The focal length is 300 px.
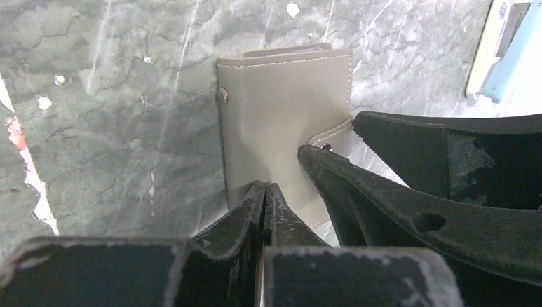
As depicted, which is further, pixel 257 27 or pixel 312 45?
pixel 312 45

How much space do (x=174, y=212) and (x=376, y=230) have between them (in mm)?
88

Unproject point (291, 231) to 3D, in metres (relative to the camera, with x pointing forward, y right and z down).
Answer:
(0.086, 0.006, 0.022)

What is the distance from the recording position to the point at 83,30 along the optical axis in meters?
0.099

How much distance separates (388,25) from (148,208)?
186mm

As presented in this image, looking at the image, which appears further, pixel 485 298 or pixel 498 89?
pixel 498 89

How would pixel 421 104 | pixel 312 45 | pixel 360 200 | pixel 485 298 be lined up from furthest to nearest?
pixel 421 104 → pixel 312 45 → pixel 360 200 → pixel 485 298

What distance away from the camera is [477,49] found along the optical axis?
0.314 m

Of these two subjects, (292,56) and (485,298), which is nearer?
(485,298)

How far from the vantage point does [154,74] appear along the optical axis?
116 mm

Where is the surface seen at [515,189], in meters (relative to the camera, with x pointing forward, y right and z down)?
(0.122, 0.102, 0.015)

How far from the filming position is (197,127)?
0.440ft

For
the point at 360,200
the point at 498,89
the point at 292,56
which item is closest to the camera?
the point at 360,200

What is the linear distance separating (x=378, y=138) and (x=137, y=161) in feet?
0.398

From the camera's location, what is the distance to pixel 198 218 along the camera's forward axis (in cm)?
14.9

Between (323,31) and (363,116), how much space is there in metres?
0.052

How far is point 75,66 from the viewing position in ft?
0.328

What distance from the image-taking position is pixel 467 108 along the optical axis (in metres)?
0.344

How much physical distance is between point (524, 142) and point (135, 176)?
0.151 metres

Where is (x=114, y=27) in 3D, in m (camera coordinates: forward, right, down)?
(0.104, -0.053, -0.043)

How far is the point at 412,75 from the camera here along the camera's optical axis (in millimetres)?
240

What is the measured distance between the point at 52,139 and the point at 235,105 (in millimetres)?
66

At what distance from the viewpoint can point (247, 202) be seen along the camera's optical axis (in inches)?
4.45
